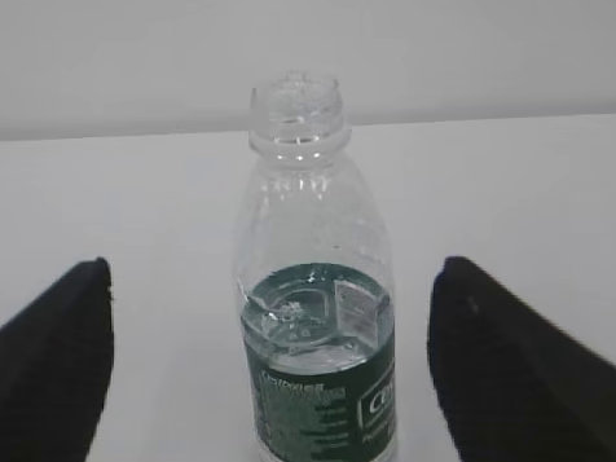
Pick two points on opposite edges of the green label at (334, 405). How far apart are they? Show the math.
Actual span ≈ 5.1 cm
Opposite edges: (255, 412), (394, 401)
Span in pixels = √((394 - 255)² + (412 - 401)²) = 139 px
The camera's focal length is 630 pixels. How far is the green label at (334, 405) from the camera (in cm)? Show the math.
Depth = focal length × actual span / span in pixels = 630 × 5.1 / 139 = 23.1 cm
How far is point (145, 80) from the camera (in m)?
0.578
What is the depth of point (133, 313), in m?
0.384
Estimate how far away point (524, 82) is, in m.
0.553
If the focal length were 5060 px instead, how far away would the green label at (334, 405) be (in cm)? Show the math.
Depth = focal length × actual span / span in pixels = 5060 × 5.1 / 139 = 185.7 cm
